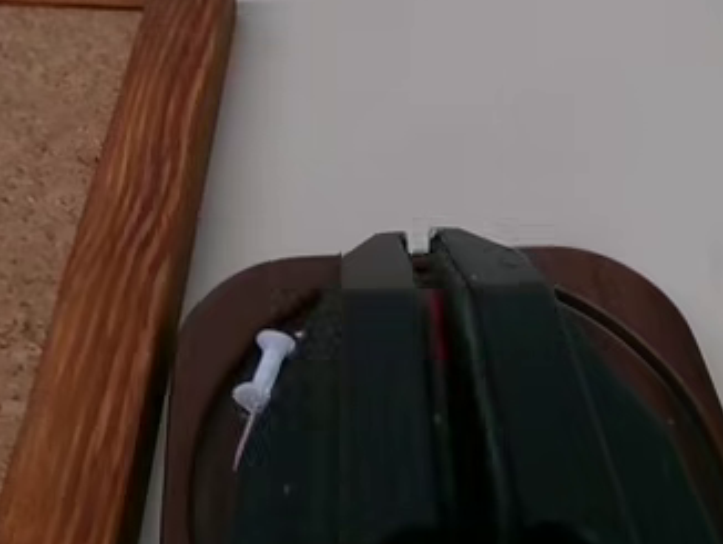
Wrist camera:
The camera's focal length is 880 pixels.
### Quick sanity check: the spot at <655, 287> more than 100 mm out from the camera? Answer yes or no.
Yes

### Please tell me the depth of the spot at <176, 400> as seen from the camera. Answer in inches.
5.8 in

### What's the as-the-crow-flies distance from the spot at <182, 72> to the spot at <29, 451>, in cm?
8.6 cm

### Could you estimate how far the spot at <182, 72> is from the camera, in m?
0.184 m

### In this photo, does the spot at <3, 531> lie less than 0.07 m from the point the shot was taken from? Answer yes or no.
No

